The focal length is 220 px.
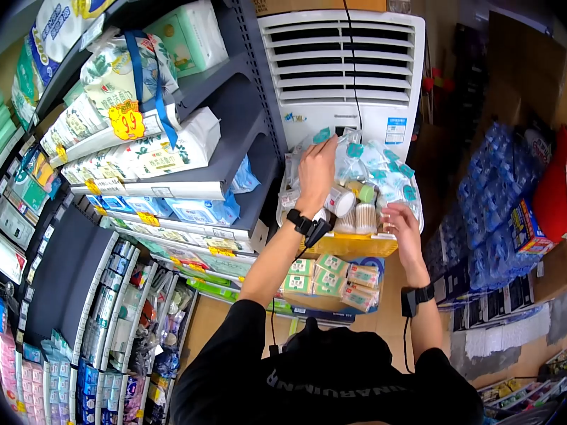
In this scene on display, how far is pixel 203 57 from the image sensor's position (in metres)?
0.324

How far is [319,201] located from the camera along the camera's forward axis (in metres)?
0.455

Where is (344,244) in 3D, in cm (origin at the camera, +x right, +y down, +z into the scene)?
(23.6, 12.5, 82.1)

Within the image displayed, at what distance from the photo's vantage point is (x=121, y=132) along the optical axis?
0.304 metres

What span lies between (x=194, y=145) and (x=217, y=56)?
19.7 cm

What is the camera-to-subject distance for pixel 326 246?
818 mm

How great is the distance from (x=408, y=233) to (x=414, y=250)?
0.127 ft

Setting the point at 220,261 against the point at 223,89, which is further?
the point at 220,261

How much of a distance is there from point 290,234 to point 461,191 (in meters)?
1.173

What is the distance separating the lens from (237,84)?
0.464 meters

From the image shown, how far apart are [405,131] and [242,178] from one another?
53.1 cm

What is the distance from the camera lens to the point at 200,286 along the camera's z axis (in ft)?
4.866

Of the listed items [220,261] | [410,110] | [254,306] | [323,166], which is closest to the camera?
[254,306]

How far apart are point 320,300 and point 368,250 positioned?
26.5 centimetres

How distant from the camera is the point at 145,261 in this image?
129.6 cm

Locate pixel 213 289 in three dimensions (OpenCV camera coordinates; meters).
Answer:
(-0.475, 0.524, 1.375)

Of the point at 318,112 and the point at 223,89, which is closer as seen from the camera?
the point at 223,89

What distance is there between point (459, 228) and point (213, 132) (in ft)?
4.480

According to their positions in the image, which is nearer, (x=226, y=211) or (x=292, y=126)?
(x=226, y=211)

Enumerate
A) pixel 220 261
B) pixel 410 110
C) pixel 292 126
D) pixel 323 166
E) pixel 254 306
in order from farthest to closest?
pixel 220 261
pixel 292 126
pixel 410 110
pixel 323 166
pixel 254 306

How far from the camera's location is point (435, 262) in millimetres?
1331

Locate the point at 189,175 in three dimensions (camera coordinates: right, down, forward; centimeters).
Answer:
(-19.3, -7.6, 41.8)

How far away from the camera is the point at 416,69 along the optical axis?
411mm
